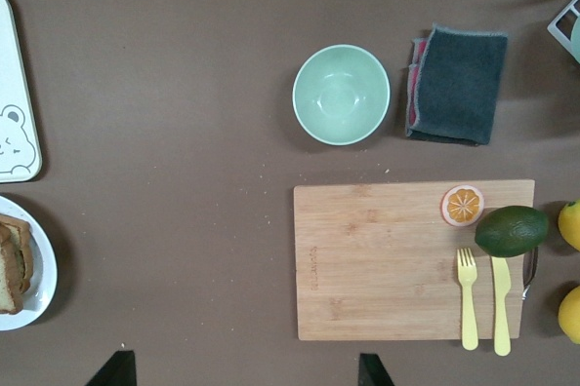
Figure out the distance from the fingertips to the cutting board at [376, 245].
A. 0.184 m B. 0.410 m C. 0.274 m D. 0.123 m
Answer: B. 0.410 m
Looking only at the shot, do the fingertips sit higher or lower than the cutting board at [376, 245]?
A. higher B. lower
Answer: B. lower
